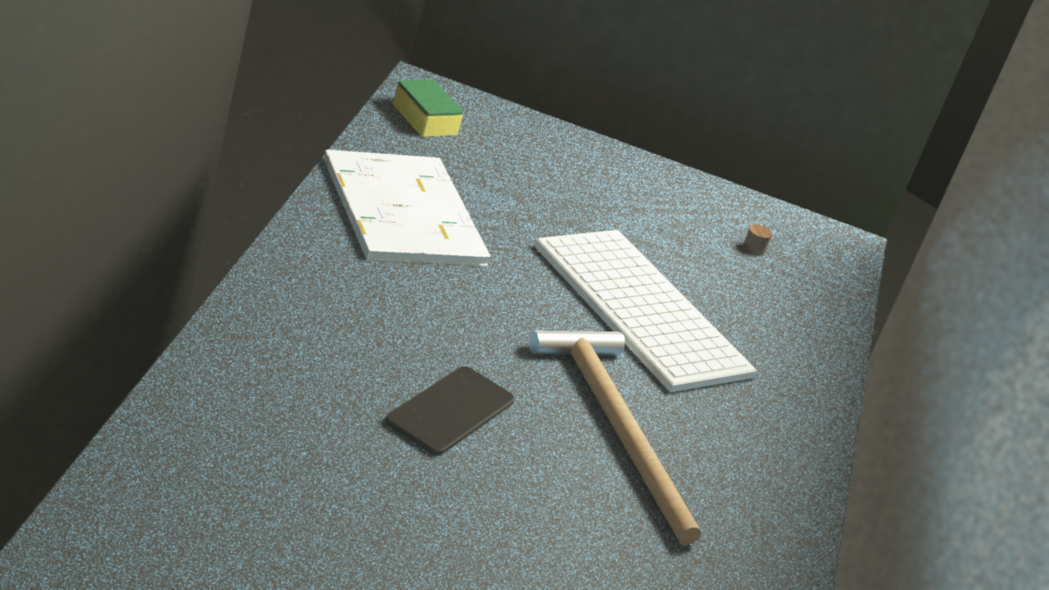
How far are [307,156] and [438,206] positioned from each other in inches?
76.54

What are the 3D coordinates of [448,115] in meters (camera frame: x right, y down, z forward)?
(-0.102, -0.240, 2.439)

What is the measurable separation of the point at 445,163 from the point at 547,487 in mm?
648

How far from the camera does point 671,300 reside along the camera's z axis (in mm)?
2232

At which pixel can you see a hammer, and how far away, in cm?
(619, 417), 198.2 cm

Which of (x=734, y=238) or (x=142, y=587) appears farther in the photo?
(x=734, y=238)

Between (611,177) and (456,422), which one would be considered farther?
(611,177)

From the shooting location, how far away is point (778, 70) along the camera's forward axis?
2.614 m

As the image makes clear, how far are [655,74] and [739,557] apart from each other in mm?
988

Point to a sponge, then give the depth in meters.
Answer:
(428, 107), 2.428 meters

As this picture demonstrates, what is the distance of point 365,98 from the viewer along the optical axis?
14.676 ft

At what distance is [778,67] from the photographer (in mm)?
2612

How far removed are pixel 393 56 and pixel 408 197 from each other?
2500 millimetres

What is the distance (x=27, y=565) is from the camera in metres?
1.590

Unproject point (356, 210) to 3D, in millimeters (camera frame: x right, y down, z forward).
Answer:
(-203, -103, 2209)

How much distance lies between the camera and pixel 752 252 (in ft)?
7.919

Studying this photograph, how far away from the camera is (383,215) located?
2216mm

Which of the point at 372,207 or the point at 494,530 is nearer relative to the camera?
the point at 494,530

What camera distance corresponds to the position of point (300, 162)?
13.553ft
